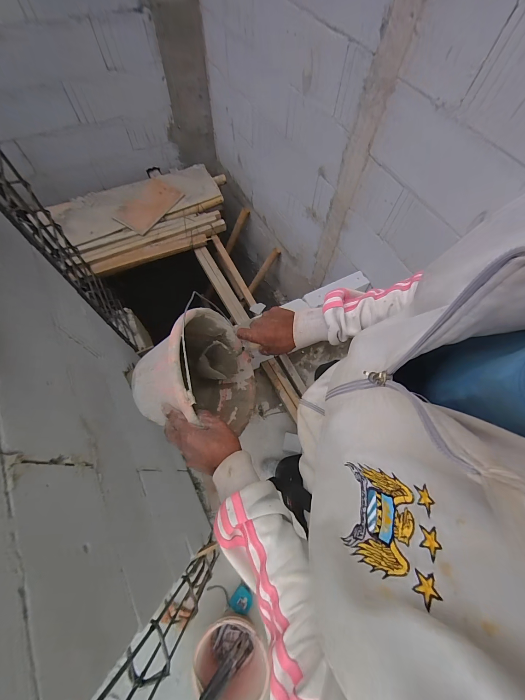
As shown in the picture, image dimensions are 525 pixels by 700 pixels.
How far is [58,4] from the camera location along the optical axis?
3.577 ft

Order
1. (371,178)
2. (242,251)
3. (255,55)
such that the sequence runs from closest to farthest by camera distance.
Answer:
(371,178)
(255,55)
(242,251)

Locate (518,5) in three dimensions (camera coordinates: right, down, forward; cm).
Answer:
(48.5, -65.4, 52.5)

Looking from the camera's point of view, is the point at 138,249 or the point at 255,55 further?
the point at 138,249

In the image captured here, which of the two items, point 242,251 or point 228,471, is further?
point 242,251

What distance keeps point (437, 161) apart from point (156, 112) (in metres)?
1.533

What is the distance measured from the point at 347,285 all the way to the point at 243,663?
1457 mm

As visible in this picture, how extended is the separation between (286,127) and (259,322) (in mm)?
1172

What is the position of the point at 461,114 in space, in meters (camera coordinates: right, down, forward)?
(0.480, -0.568, 0.668)

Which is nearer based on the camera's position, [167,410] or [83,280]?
[167,410]

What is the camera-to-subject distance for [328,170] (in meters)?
1.143

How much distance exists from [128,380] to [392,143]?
3.695 feet

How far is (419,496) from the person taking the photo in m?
0.148

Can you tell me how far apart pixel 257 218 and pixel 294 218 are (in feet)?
1.793

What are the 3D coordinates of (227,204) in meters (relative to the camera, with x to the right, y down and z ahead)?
(-0.267, -1.117, 2.124)

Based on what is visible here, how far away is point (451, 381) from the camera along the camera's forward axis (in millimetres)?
166

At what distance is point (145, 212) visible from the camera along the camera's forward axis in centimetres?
161.7

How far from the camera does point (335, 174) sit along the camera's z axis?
3.654 feet

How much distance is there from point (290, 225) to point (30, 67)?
4.137 ft

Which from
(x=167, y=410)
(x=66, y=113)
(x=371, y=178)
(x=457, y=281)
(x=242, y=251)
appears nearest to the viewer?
(x=457, y=281)

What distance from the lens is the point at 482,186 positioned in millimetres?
695

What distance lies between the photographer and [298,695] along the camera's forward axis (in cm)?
22.3

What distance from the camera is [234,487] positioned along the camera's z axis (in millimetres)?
365
